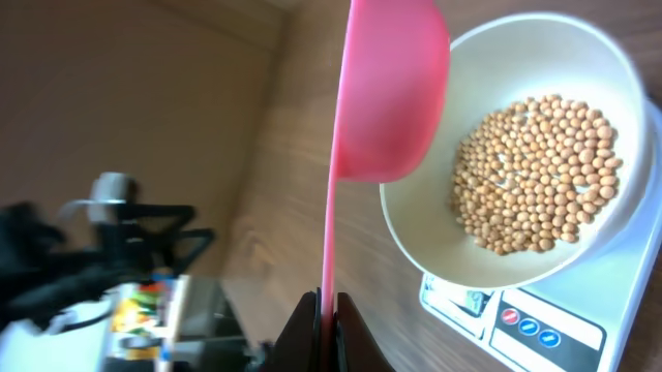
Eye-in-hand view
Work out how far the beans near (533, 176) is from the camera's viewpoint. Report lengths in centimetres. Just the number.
22.6

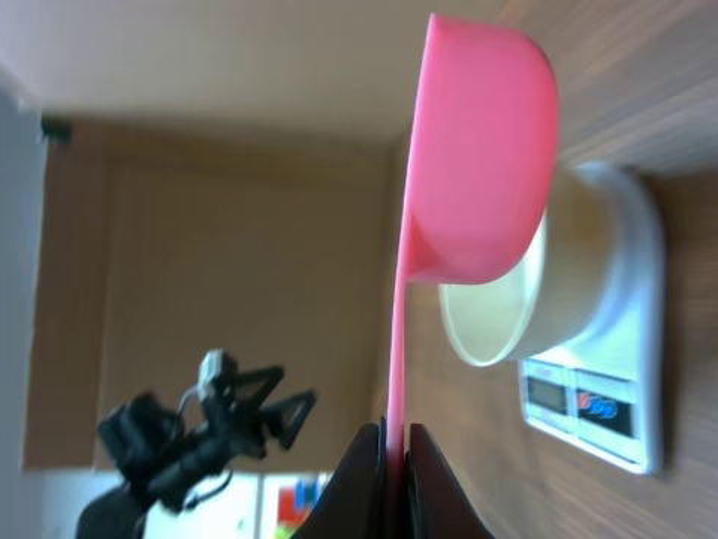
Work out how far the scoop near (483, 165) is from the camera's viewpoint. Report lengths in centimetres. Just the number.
10.5

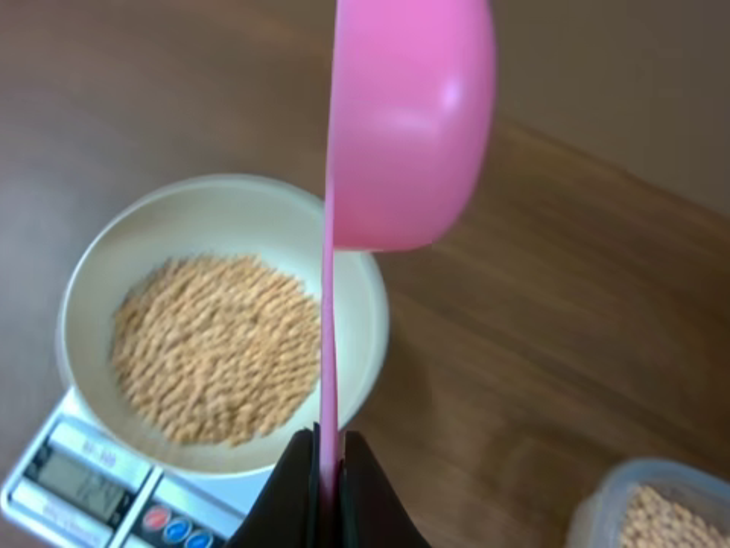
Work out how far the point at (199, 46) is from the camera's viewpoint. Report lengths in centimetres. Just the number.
47.6

